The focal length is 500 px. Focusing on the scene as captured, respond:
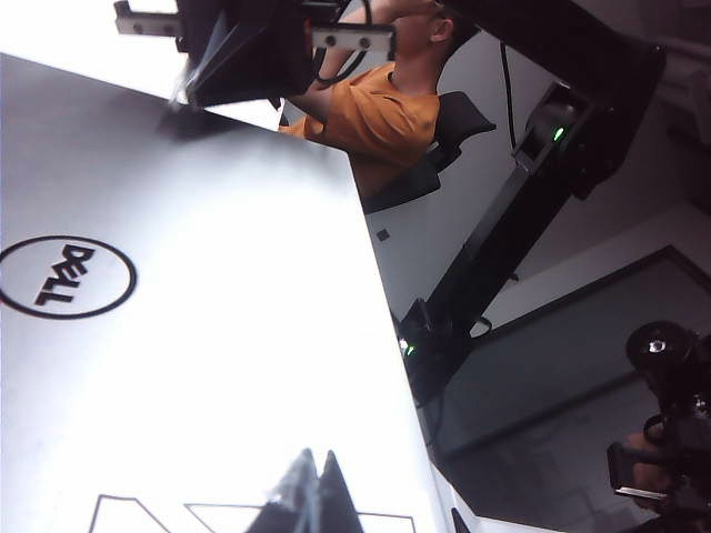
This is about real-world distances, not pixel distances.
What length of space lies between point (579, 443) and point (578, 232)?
152.6 cm

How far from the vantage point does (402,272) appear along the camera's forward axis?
3635mm

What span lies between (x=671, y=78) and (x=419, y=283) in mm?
1997

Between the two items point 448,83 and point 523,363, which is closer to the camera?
point 448,83

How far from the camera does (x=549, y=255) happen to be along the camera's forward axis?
12.223ft

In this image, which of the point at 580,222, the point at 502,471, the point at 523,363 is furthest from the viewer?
the point at 580,222

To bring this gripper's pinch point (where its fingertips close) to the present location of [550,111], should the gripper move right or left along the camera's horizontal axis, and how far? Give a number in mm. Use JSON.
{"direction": "right", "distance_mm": 177}

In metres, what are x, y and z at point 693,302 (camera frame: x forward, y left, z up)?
(3.059, -1.984, -0.210)

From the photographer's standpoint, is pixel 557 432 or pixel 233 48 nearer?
pixel 233 48

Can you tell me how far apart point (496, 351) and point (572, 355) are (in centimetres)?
47.2

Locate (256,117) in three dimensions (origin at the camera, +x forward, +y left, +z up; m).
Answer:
(0.744, 0.160, 0.222)

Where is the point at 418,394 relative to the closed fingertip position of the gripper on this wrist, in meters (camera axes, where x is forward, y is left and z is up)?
(0.453, -0.067, -0.100)

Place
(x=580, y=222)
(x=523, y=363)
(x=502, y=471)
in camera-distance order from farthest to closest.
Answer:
(x=580, y=222) → (x=523, y=363) → (x=502, y=471)

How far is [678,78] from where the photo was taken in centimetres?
291.3

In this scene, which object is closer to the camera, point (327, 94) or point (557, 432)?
point (327, 94)

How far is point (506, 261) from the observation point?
492 millimetres

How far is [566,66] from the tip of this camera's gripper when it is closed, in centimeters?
39.6

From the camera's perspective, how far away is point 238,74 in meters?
0.257

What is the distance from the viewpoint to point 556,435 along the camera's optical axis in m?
2.859

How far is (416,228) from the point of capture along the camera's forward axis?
11.447 feet

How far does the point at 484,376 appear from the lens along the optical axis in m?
3.274

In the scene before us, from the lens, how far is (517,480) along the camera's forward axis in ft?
9.189

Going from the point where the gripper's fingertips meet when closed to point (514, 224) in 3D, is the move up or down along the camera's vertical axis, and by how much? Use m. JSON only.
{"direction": "up", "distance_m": 0.078}

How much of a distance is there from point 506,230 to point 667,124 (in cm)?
349.1

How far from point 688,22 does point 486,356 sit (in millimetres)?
2312

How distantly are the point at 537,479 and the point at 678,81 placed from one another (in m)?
2.403

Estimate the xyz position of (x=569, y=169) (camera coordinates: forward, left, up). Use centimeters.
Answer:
(43.7, -17.6, 8.5)
